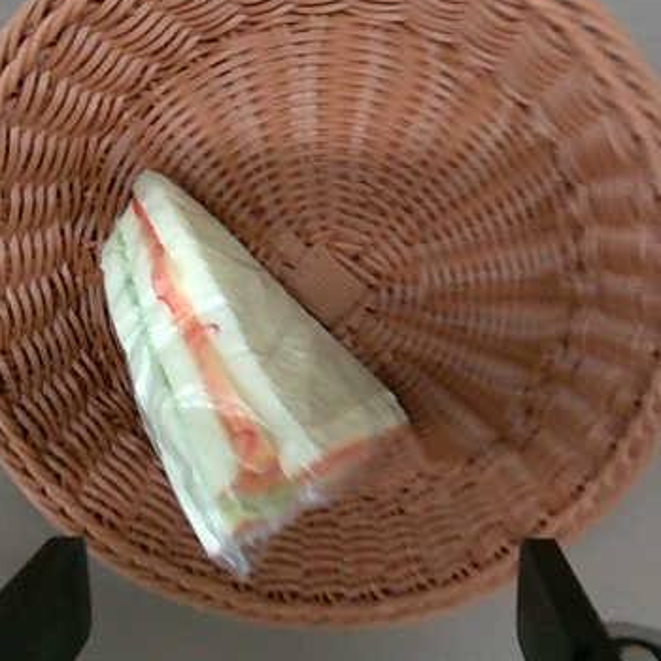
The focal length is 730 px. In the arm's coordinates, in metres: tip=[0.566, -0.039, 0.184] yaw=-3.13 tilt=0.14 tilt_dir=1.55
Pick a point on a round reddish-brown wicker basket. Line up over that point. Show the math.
Round reddish-brown wicker basket: at (548, 135)
Going straight down, the gripper lands at: (327, 386)
Error right in the image ≈ 0.087 m
Error up in the image ≈ 0.078 m
Image right, in the arm's axes = (cos(yaw), sin(yaw)) = (cos(-3.13), sin(-3.13)) = (-1.000, -0.012)
Image up, in the arm's axes = (-sin(yaw), cos(yaw)) = (0.012, -1.000)
Move = error right * image right + error up * image up = 0.087 * (-1.000, -0.012) + 0.078 * (0.012, -1.000) = (-0.086, -0.079) m
Target = tip + move = (0.566, -0.039) + (-0.086, -0.079) = (0.480, -0.118) m
Distance to move = sqrt((-0.086)^2 + (-0.079)^2) = 0.117 m
Lined up before the move (within 0.02 m)? 0.117 >= 0.02, so no
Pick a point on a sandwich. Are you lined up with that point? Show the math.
Sandwich: at (250, 371)
Going straight down, the gripper lands at: (327, 386)
Error right in the image ≈ -0.025 m
Error up in the image ≈ 0.010 m
Image right, in the arm's axes = (cos(yaw), sin(yaw)) = (cos(-3.13), sin(-3.13)) = (-1.000, -0.012)
Image up, in the arm's axes = (-sin(yaw), cos(yaw)) = (0.012, -1.000)
Move = error right * image right + error up * image up = -0.025 * (-1.000, -0.012) + 0.010 * (0.012, -1.000) = (0.025, -0.010) m
Target = tip + move = (0.566, -0.039) + (0.025, -0.010) = (0.591, -0.049) m
Distance to move = sqrt(0.025^2 + (-0.010)^2) = 0.027 m
Lined up (within 0.02 m)? 0.027 >= 0.02, so no
